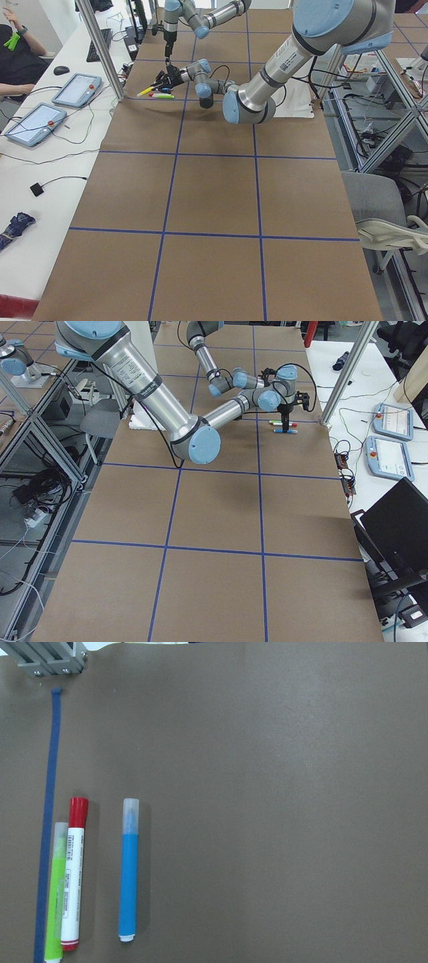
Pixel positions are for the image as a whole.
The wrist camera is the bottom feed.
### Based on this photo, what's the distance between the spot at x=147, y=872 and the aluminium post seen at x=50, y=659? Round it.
I'd say 24 cm.

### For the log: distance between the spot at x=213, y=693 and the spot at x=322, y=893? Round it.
~23 cm

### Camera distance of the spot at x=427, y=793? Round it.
That's 29 cm.

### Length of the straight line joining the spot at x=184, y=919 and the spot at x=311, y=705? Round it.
Estimated: 25 cm.

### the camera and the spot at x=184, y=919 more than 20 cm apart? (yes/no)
yes

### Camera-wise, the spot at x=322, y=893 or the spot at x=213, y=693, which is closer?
That would be the spot at x=322, y=893.

